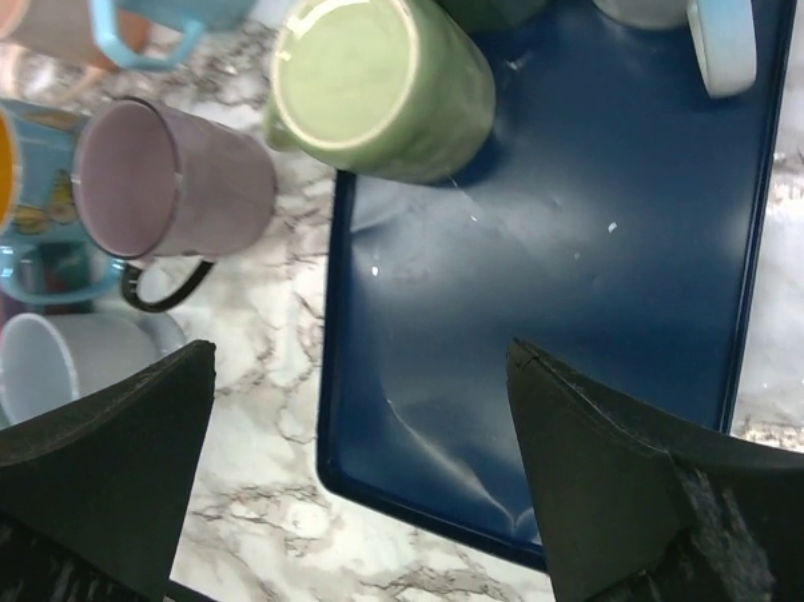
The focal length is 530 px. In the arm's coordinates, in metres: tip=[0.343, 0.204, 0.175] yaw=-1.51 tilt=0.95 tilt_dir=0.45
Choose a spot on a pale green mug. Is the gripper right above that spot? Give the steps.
Pale green mug: pixel (383, 94)
Where the gripper would land: (502, 315)
Error right in the picture ≈ -0.021 m
Error up in the picture ≈ 0.094 m
Picture right, in the arm's axes = (cos(yaw), sin(yaw)) = (cos(-1.51), sin(-1.51)) = (0.061, -0.998)
Picture up, in the arm's axes = (-sin(yaw), cos(yaw)) = (0.998, 0.061)
Move = error right * picture right + error up * picture up = -0.021 * (0.061, -0.998) + 0.094 * (0.998, 0.061) = (0.093, 0.027) m
New position = tip + move = (0.343, 0.204) + (0.093, 0.027) = (0.436, 0.231) m
Distance to move = sqrt(0.093^2 + 0.027^2) = 0.097 m
Lined up (within 0.02 m)? 0.097 >= 0.02, so no
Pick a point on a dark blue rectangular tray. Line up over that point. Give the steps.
Dark blue rectangular tray: pixel (594, 238)
Where the gripper would land: (502, 315)
Error right in the picture ≈ 0.047 m
Error up in the picture ≈ 0.039 m
Picture right, in the arm's axes = (cos(yaw), sin(yaw)) = (cos(-1.51), sin(-1.51)) = (0.061, -0.998)
Picture up, in the arm's axes = (-sin(yaw), cos(yaw)) = (0.998, 0.061)
Move = error right * picture right + error up * picture up = 0.047 * (0.061, -0.998) + 0.039 * (0.998, 0.061) = (0.042, -0.045) m
New position = tip + move = (0.343, 0.204) + (0.042, -0.045) = (0.385, 0.159) m
Distance to move = sqrt(0.042^2 + (-0.045)^2) = 0.062 m
Lined up before moving (within 0.02 m)? 0.062 >= 0.02, so no
